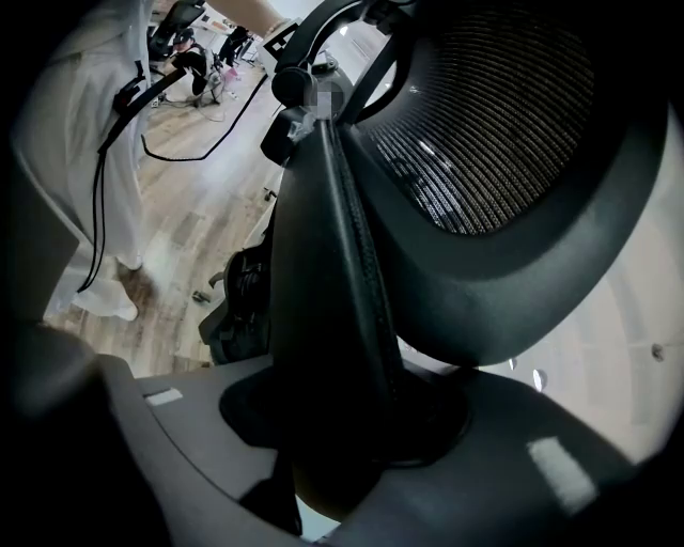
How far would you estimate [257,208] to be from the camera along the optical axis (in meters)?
1.271

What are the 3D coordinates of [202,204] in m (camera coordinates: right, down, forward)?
(-1.002, -0.471, 0.892)

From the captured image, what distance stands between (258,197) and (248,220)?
1.017 feet

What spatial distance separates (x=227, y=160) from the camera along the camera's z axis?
112.1 centimetres

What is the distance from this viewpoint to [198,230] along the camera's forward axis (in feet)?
2.732

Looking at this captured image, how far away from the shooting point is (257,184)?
135.3cm

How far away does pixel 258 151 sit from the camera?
1482mm

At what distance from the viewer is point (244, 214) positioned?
3.780 feet

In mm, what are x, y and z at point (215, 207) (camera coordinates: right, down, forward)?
(-939, -463, 967)

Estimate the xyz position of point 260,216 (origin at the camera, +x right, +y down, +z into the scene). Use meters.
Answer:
(-0.714, -0.469, 1.275)

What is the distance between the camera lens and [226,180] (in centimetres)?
108.9

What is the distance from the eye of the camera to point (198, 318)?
0.682 m

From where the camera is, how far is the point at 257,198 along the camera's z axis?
1309mm
